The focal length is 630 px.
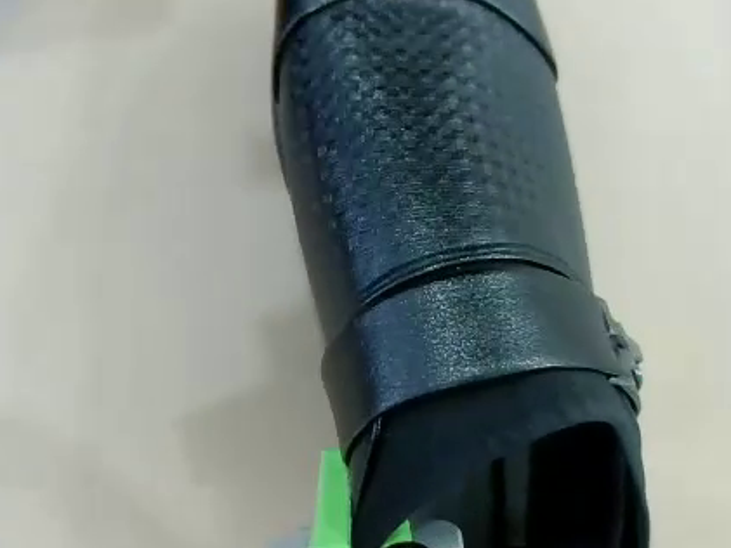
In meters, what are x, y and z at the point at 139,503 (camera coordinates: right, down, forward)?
(-0.092, 0.092, 0.233)

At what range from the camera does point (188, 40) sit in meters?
0.215

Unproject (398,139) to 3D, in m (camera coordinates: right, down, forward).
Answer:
(0.007, -0.029, 0.132)

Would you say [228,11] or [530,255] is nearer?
[530,255]

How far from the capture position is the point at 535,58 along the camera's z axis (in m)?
0.150

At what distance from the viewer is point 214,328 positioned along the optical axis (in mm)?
229

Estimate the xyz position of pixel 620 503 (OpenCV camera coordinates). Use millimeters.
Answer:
(55, 48, 121)

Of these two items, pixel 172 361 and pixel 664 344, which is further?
pixel 664 344

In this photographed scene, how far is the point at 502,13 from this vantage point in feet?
0.484

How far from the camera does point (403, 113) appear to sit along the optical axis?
5.25 inches

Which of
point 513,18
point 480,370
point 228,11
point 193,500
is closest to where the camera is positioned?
point 480,370

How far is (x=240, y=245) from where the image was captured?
0.745 ft

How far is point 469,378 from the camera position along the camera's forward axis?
0.114 m

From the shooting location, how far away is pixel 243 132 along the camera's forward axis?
22.2 centimetres

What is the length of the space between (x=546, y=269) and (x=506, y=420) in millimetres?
35

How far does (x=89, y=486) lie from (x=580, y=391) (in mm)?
203

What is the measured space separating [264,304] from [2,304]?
10.5cm

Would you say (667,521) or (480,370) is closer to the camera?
(480,370)

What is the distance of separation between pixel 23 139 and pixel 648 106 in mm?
247

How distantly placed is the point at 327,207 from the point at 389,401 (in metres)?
0.045

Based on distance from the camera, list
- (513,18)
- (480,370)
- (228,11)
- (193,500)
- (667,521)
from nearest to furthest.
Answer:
1. (480,370)
2. (513,18)
3. (228,11)
4. (193,500)
5. (667,521)

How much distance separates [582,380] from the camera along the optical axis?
0.115 metres

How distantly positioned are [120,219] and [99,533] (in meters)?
0.130
